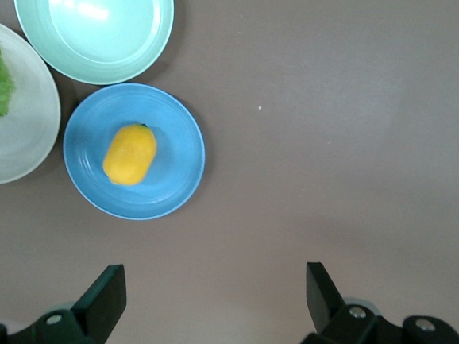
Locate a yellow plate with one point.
Not in the image
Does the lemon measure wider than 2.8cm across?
Yes
